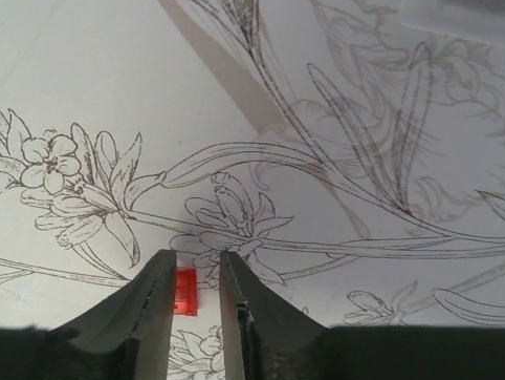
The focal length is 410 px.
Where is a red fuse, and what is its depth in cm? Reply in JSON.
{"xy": [187, 293], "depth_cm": 16.1}
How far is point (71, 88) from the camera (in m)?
0.140
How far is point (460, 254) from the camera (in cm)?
17.0
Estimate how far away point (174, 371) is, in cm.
17.4
